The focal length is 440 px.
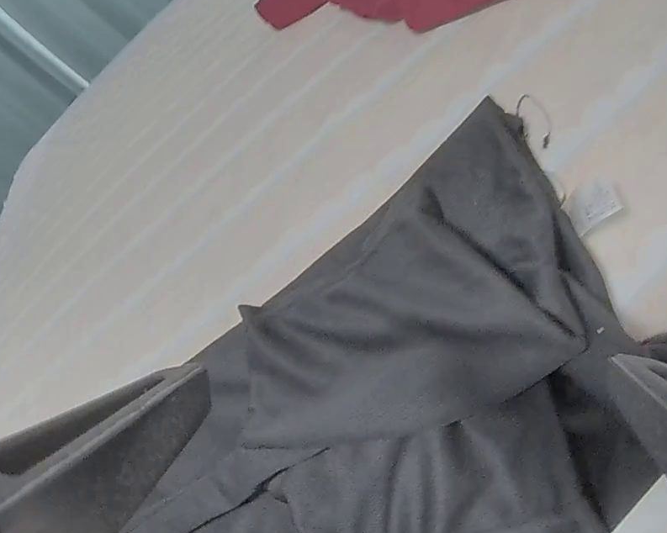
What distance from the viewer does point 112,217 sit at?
0.533 metres

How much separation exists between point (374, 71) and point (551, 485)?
0.985 ft

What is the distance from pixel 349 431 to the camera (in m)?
0.196

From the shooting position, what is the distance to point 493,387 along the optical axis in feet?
0.528

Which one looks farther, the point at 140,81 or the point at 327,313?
the point at 140,81

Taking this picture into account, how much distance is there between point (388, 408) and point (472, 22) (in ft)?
0.872

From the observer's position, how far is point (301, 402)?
0.220 metres

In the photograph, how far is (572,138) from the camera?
198 mm

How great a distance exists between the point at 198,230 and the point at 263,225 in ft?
0.285

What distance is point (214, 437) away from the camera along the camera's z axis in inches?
10.16

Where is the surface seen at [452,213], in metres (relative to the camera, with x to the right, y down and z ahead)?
(0.058, -0.024, 0.207)

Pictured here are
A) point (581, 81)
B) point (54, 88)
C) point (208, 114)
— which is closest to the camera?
point (581, 81)

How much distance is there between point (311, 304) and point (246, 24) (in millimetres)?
496

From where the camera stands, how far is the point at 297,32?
44.5 centimetres

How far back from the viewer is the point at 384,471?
18.4 cm

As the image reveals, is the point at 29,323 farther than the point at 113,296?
Yes

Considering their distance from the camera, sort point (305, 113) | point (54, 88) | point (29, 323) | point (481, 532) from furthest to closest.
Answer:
point (54, 88)
point (29, 323)
point (305, 113)
point (481, 532)

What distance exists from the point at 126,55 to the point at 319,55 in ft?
3.061

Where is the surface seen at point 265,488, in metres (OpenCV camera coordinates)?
(-0.036, 0.113, 0.219)

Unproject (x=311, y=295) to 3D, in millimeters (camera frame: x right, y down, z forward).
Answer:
(-12, 16, 245)

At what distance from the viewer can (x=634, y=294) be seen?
0.158 m

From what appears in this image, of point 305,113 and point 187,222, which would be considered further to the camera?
point 187,222

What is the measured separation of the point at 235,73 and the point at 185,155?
0.390 feet
